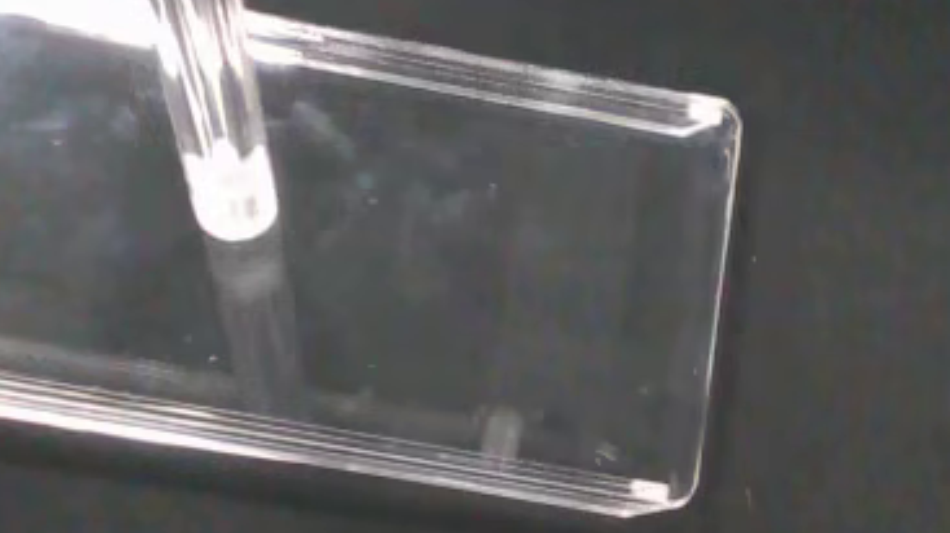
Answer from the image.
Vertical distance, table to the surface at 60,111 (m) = 0.000
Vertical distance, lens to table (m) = 0.287
